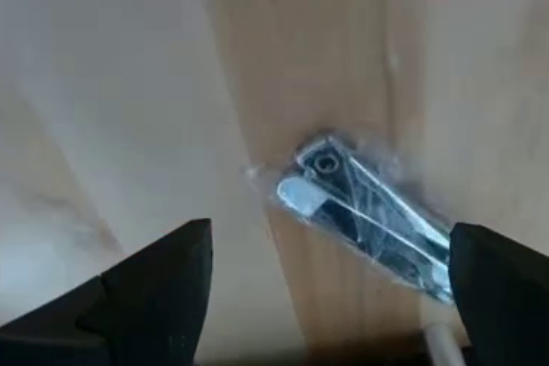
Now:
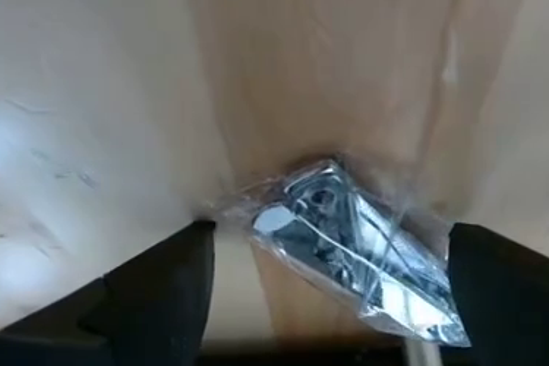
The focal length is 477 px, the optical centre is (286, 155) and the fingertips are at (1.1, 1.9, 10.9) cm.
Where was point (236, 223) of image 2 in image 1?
[261, 193]
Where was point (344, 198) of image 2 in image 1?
[344, 164]
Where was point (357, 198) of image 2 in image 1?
[354, 164]
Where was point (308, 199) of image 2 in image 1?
[316, 166]
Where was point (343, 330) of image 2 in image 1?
[366, 327]
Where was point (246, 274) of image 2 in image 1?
[272, 265]
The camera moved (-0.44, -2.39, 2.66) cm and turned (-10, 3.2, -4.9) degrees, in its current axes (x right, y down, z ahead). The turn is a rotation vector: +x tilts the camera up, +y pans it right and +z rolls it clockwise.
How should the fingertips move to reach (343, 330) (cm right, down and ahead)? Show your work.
Match in image 1: (366, 327)
Lens distortion: small
Without the rotation = (366, 327) rotated by (10, -3.2, 4.9) degrees = (325, 242)
Parallax in y = 242 - 330 = -88 px
Pixels from centre = 242 - 155 = 87 px
Depth = (focal length * move down - pixels from centre * move ahead) / parallax = (477 * (-2.39) - 87 * 2.66) / (-88) = (-1140.03 - 231.42) / (-88) = -1371.45 / (-88) = 15.6 cm
Right of the camera = (x - centre x) * depth / focal length = (343 - 286) * 15.6 / 477 = 1.9 cm
Down from the camera = (y - centre y) * depth / focal length = (330 - 155) * 15.6 / 477 = 5.7 cm
Offset = (right, down, depth) - fingertips = (1.9, 5.7, 15.6) - (1.1, 1.9, 10.9) = (0.8, 3.8, 4.7) cm
If I closed now, would that point be between the fingertips? no
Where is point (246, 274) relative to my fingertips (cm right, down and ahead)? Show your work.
Match in image 1: (272, 265)
Lens distortion: small
Without the rotation = (272, 265) rotated by (10, -3.2, 4.9) degrees = (240, 178)
Parallax in y = 178 - 274 = -96 px
Pixels from centre = 178 - 155 = 23 px
Depth = (focal length * move down - pixels from centre * move ahead) / parallax = (477 * (-2.39) - 23 * 2.66) / (-96) = (-1140.03 - 61.18) / (-96) = -1201.21 / (-96) = 12.5 cm
Right of the camera = (x - centre x) * depth / focal length = (246 - 286) * 12.5 / 477 = -1.0 cm
Down from the camera = (y - centre y) * depth / focal length = (274 - 155) * 12.5 / 477 = 3.1 cm
Offset = (right, down, depth) - fingertips = (-1.0, 3.1, 12.5) - (1.1, 1.9, 10.9) = (-2.1, 1.2, 1.6) cm
If I closed now, would that point be between the fingertips? maybe
